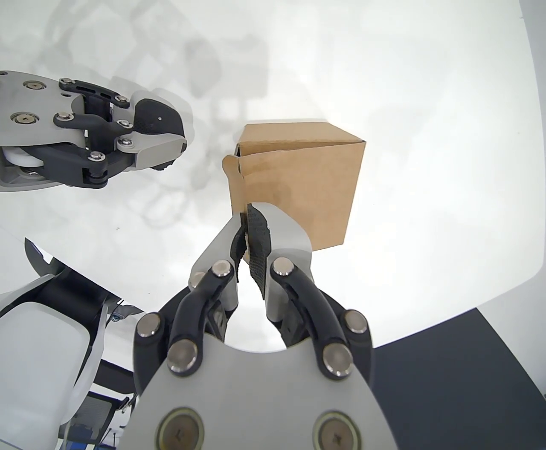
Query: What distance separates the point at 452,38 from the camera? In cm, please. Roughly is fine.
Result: 15 cm.
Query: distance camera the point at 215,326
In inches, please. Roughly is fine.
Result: 3 in.
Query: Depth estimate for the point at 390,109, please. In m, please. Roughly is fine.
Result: 0.19 m.
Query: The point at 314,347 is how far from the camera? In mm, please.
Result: 60 mm.
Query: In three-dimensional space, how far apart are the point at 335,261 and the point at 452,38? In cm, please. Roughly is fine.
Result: 26 cm.
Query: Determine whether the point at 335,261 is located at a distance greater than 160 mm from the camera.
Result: Yes.
